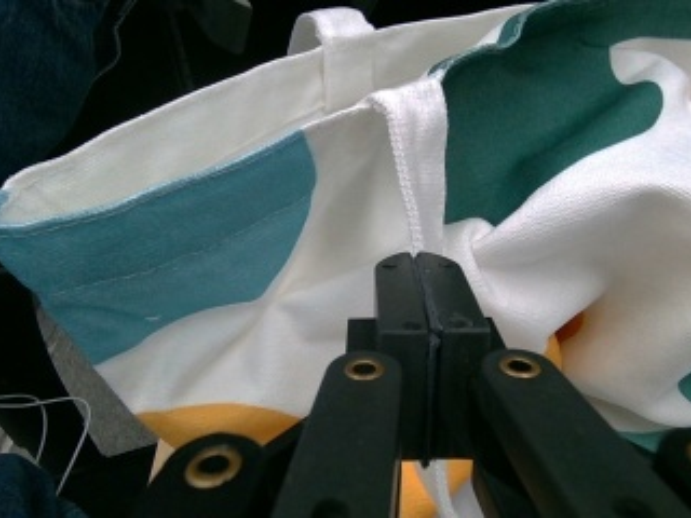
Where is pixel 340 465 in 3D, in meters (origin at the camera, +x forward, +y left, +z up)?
(0.052, 0.001, -0.023)

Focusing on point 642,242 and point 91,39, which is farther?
point 91,39

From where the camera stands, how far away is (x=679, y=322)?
13.8 centimetres

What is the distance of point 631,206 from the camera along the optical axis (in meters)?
0.129

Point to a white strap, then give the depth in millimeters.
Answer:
[415,162], 110 millimeters

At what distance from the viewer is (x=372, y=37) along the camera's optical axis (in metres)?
0.178

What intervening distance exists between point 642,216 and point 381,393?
0.360ft

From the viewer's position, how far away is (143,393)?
15.6cm

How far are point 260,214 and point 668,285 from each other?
126mm

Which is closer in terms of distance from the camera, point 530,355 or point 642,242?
point 530,355

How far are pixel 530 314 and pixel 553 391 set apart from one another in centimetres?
8.1

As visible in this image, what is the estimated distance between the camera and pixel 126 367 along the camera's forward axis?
150 millimetres

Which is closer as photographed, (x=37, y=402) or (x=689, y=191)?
(x=689, y=191)

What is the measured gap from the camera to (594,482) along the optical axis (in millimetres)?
48

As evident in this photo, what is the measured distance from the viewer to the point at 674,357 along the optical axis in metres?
0.142

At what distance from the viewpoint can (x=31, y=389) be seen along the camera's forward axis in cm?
38.9

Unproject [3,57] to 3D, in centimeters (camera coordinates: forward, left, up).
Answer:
(26.7, 18.6, 11.0)
